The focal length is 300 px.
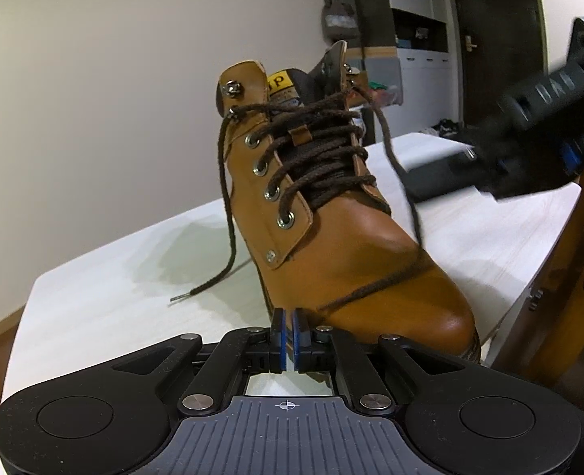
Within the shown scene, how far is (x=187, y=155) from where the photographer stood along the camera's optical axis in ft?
5.952

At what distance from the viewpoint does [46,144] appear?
1170 mm

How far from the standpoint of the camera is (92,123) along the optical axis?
1323 mm

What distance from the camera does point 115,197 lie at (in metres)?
1.591

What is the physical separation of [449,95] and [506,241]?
10.337 ft

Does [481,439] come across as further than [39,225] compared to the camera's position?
No

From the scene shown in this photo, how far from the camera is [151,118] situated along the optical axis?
1.554 meters

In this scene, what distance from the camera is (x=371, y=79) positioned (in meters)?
2.177

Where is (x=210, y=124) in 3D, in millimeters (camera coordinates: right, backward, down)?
(-526, -1819, -730)

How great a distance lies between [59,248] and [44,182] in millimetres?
415

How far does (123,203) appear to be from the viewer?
5.378ft

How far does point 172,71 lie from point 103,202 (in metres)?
0.883

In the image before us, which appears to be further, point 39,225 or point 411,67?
point 411,67

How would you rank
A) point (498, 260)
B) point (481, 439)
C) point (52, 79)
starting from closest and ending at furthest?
point (481, 439)
point (498, 260)
point (52, 79)

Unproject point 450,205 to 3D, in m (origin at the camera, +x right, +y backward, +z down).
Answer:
(0.221, -0.379, -0.045)

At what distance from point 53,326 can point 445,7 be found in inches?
145.11

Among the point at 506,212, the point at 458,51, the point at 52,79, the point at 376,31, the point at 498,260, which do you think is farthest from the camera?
the point at 458,51

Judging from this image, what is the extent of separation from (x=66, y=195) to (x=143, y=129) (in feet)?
1.961

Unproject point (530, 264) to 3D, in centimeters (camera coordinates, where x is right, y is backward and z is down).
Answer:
(26.0, -25.4, 2.9)

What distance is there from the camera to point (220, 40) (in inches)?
62.24

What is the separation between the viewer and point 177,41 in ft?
4.685

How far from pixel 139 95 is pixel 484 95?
10.535 feet

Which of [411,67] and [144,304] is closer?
[144,304]
